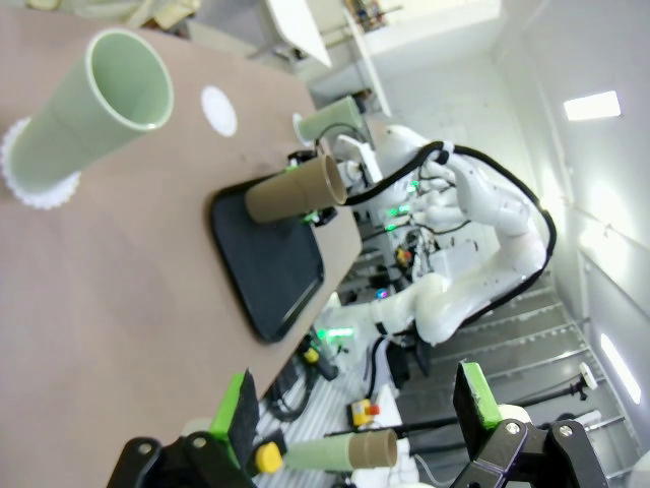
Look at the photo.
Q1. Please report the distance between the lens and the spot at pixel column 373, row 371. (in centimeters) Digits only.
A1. 117.5

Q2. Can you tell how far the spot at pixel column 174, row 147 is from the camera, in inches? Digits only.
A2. 19.0

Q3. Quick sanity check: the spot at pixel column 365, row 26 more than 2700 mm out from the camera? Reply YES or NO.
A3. YES

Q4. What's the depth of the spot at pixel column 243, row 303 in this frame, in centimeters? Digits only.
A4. 55.1

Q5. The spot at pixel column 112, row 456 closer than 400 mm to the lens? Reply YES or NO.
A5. YES

